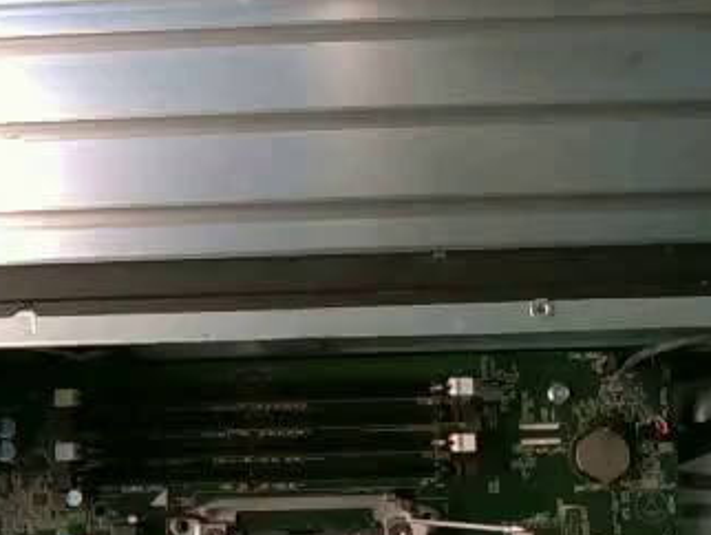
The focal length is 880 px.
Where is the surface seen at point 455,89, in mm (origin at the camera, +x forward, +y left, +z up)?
(374, -42, 74)

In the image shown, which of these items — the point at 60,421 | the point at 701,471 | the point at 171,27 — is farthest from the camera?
the point at 171,27

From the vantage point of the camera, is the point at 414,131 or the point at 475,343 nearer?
the point at 475,343

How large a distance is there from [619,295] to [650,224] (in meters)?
0.183

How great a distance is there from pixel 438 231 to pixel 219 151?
9.7 centimetres

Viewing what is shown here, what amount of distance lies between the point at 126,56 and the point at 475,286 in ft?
0.776

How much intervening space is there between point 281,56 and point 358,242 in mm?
87

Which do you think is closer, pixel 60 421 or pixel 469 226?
pixel 60 421

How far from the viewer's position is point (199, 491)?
0.329 metres

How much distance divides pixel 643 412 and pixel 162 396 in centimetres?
18.6

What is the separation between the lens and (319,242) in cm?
35.9

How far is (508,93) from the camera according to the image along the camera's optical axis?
1.226 ft

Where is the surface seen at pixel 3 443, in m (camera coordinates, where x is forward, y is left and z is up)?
(0.324, 0.135, -0.067)

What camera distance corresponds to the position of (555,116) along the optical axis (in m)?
0.372

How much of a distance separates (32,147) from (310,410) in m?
0.162

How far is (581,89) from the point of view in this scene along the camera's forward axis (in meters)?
0.375

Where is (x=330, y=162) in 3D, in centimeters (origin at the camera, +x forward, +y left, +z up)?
(36.6, 1.1, 4.3)

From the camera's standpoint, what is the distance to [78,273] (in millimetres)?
197

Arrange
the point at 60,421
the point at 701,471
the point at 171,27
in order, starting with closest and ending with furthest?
the point at 60,421 → the point at 701,471 → the point at 171,27

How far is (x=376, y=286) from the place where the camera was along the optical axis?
0.642 ft

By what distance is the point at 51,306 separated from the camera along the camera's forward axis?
0.192 metres

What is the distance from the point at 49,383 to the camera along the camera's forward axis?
33.4 centimetres
